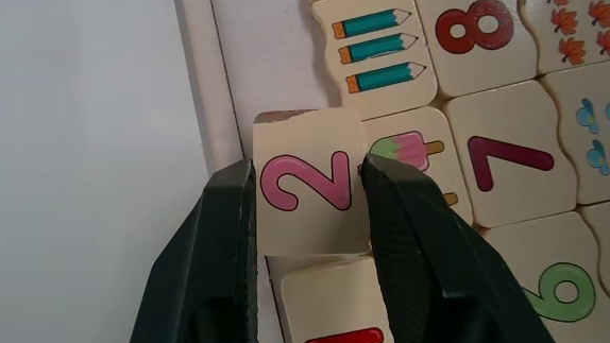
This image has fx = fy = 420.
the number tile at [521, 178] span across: 2.7 centimetres.
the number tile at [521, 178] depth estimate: 11.2 centimetres.
